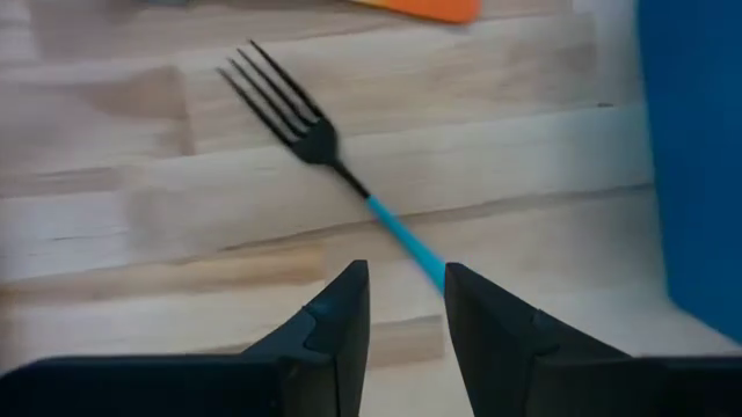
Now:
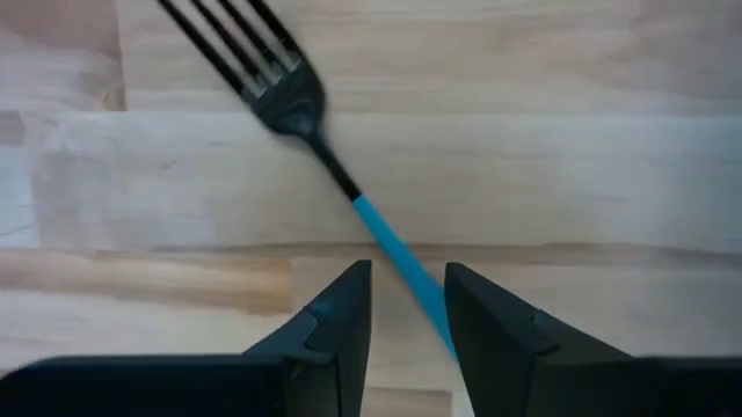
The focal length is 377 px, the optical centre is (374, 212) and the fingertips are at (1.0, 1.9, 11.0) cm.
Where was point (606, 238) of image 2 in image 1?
[523, 192]
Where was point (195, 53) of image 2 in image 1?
[247, 112]
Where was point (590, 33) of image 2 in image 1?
[487, 73]
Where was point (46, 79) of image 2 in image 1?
[132, 140]
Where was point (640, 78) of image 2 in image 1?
[520, 94]
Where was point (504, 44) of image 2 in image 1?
[438, 84]
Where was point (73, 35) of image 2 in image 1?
[151, 108]
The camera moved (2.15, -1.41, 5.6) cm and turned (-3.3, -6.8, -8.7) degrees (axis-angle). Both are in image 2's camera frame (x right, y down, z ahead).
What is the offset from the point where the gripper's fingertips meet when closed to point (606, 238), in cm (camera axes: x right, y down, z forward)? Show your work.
Same point in image 1: (523, 192)
Lens distortion: small
Without the rotation = (523, 192) rotated by (3.3, 6.8, 8.7) degrees = (581, 196)
Parallax in y = 196 - 238 = -42 px
Pixels from centre = 196 - 212 = -16 px
Depth = (focal length · move down - pixels from centre · move ahead) / parallax = (377 · (-1.41) - (-16) · 5.6) / (-42) = (-531.57 - (-89.6)) / (-42) = -441.97 / (-42) = 10.5 cm
Right of the camera = (x - centre x) · depth / focal length = (606 - 374) · 10.5 / 377 = 6.5 cm
Down from the camera = (y - centre y) · depth / focal length = (238 - 212) · 10.5 / 377 = 0.7 cm
Offset = (right, down, depth) - fingertips = (6.5, 0.7, 10.5) - (1.0, 1.9, 11.0) = (5.5, -1.2, -0.5) cm
Between the fingers? no
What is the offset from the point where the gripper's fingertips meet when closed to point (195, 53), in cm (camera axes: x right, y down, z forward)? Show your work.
Same point in image 1: (247, 112)
Lens distortion: small
Without the rotation = (247, 112) rotated by (3.3, 6.8, 8.7) degrees = (311, 77)
Parallax in x = 311 - 195 = 116 px
Pixels from centre = 311 - 374 = -63 px
Depth = (focal length · move right - pixels from centre · move ahead) / parallax = (377 · 2.15 - (-63) · 5.6) / 116 = (810.55 - (-352.8)) / 116 = 1163.35 / 116 = 10.0 cm
Right of the camera = (x - centre x) · depth / focal length = (195 - 374) · 10.0 / 377 = -4.7 cm
Down from the camera = (y - centre y) · depth / focal length = (53 - 212) · 10.0 / 377 = -4.2 cm
Offset = (right, down, depth) - fingertips = (-4.7, -4.2, 10.0) - (1.0, 1.9, 11.0) = (-5.7, -6.1, -1.0) cm
Between the fingers? no
